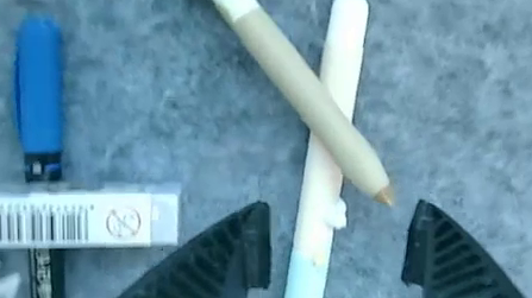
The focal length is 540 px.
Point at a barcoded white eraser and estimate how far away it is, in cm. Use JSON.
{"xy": [127, 217], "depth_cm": 16.2}
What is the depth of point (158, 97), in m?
0.175
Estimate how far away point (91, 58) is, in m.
0.176
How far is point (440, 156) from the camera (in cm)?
16.9
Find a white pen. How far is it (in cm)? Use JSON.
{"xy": [321, 205], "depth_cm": 16.7}
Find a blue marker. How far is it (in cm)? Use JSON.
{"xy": [38, 43], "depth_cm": 16.9}
